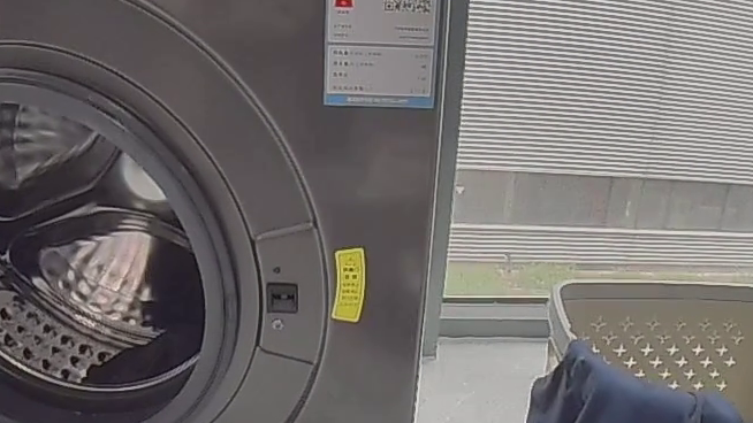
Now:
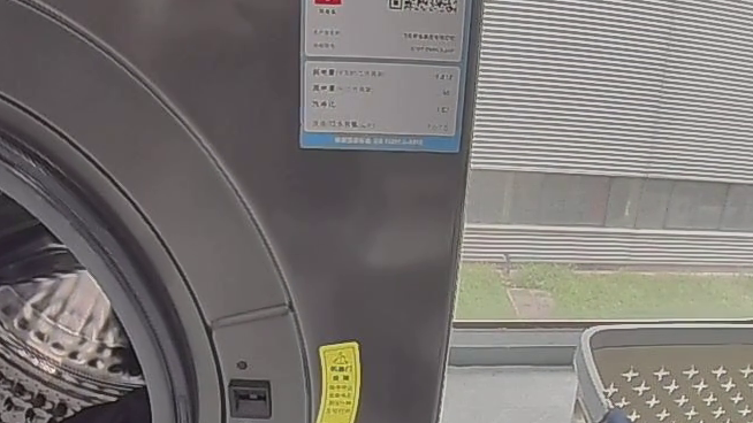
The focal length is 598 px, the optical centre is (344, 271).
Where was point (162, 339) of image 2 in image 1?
[218, 246]
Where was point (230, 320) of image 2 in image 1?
[269, 234]
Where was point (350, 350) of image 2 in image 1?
[358, 254]
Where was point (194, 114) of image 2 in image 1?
[250, 81]
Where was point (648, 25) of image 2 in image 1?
[624, 25]
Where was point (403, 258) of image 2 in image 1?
[390, 194]
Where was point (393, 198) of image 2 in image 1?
[388, 141]
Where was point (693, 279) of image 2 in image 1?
[671, 260]
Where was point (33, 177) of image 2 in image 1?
[129, 126]
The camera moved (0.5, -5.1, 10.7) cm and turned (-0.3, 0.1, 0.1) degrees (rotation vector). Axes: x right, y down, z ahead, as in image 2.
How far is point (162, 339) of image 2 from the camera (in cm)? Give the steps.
Same point in image 1: (218, 246)
Lens distortion: small
Without the rotation = (218, 246) rotated by (0.3, -0.1, -0.1) degrees = (217, 243)
Parallax in y = 243 - 339 = -96 px
Pixels from centre = 243 - 271 = -28 px
Depth = (focal length * move down - pixels from centre * move ahead) / parallax = (598 * (-5.1) - (-28) * 10.7) / (-96) = (-3049.8 - (-299.6)) / (-96) = -2750.2 / (-96) = 28.6 cm
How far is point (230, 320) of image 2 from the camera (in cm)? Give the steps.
Same point in image 1: (269, 234)
Lens distortion: small
Without the rotation = (269, 234) rotated by (0.3, -0.1, -0.1) degrees = (268, 231)
Parallax in y = 231 - 320 = -89 px
Pixels from centre = 231 - 271 = -40 px
Depth = (focal length * move down - pixels from centre * move ahead) / parallax = (598 * (-5.1) - (-40) * 10.7) / (-89) = (-3049.8 - (-428)) / (-89) = -2621.8 / (-89) = 29.5 cm
